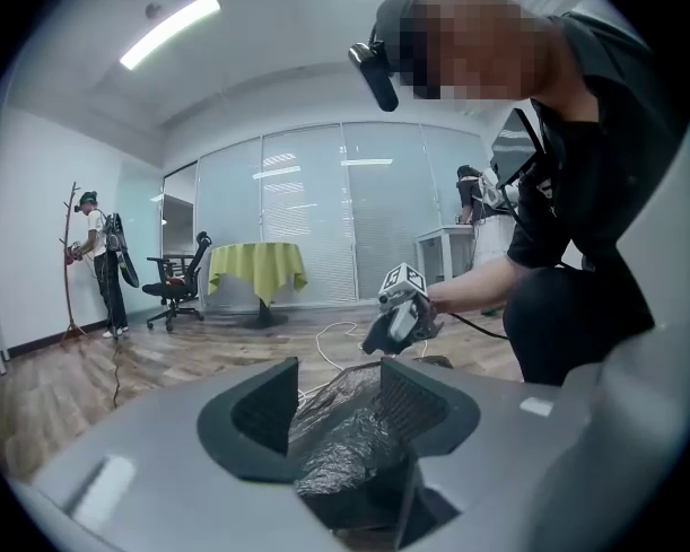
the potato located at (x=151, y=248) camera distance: can't see any potato
